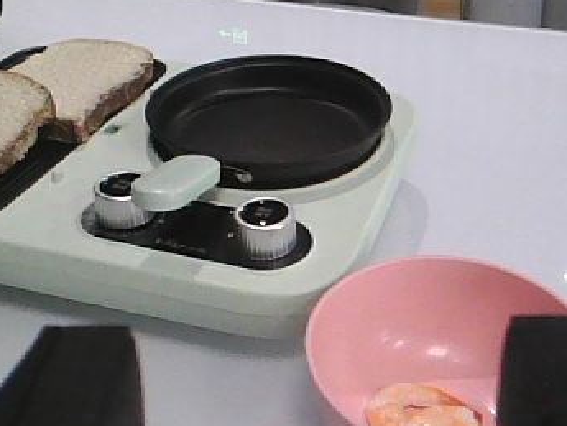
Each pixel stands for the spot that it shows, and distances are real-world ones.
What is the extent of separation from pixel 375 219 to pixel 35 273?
7.50 inches

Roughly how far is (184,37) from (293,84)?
28.8 centimetres

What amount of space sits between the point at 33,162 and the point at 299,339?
20.5 cm

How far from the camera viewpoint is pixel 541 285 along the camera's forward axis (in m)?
0.396

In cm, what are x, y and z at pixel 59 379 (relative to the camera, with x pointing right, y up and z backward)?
(-2.6, -1.9, -9.6)

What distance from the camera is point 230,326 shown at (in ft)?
1.384

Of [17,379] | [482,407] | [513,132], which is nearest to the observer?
[17,379]

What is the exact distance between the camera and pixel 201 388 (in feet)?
1.406

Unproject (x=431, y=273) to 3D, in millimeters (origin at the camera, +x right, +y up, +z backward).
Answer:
(76, -31, -415)

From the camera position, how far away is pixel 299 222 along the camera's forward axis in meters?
0.447

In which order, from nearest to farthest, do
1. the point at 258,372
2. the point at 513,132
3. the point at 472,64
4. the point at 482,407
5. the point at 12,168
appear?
the point at 482,407, the point at 258,372, the point at 12,168, the point at 513,132, the point at 472,64

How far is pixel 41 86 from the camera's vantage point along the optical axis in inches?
21.09

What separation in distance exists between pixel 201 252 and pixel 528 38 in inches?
20.98

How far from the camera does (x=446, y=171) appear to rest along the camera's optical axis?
60.2 cm

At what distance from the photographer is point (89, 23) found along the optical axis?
88.3 cm

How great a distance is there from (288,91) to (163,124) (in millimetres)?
107

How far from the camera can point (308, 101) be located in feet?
1.916

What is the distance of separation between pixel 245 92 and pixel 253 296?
0.229 metres

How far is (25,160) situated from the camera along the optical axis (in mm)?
516

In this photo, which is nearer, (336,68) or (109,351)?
(109,351)

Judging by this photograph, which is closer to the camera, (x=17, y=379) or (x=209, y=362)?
(x=17, y=379)

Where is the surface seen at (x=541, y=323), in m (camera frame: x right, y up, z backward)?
(0.034, -0.014, -0.105)
